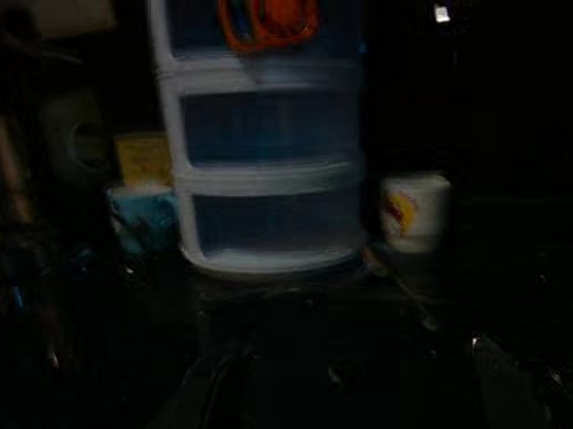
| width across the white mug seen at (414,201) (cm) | 8 |
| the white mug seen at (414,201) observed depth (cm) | 56 |
